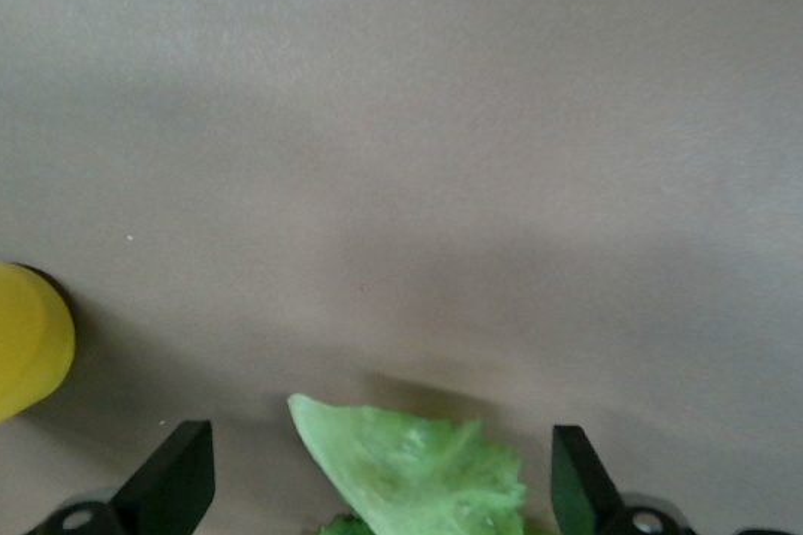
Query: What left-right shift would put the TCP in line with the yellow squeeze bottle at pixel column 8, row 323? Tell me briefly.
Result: Roughly 10.4 centimeters left for the yellow squeeze bottle at pixel column 8, row 323.
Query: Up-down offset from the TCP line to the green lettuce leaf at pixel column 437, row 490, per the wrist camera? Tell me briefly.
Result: You need 0.9 centimeters down.
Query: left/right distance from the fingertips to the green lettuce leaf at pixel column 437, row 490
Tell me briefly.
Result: Close to 1.4 centimeters right.
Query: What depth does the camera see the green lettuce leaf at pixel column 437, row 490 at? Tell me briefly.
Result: The camera is 15.4 centimeters from the green lettuce leaf at pixel column 437, row 490.
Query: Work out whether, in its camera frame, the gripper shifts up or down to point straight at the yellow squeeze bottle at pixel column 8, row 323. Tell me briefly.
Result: Up in the wrist-cam view.
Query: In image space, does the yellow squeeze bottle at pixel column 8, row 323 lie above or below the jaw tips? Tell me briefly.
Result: The yellow squeeze bottle at pixel column 8, row 323 appears above the jaw tips in the 2D image.
